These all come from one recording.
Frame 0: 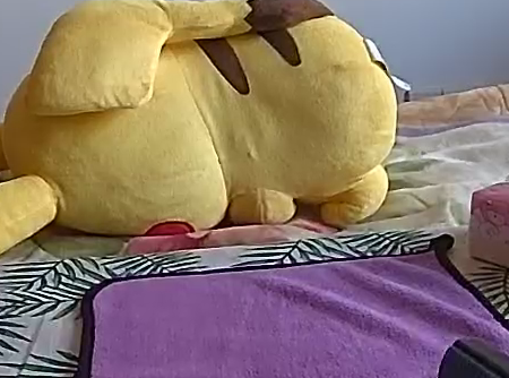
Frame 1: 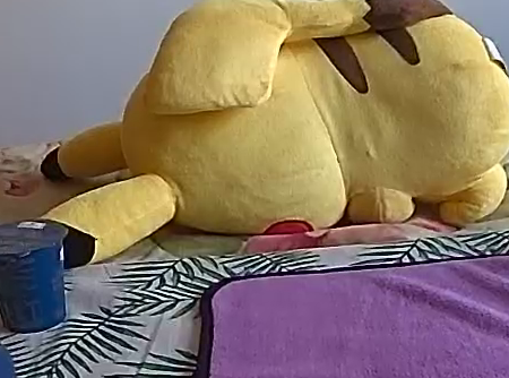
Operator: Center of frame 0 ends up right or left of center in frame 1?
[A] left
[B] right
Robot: B
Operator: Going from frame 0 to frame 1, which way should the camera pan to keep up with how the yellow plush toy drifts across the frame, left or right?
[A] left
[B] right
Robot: B
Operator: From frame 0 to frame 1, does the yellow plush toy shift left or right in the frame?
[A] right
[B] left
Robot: A
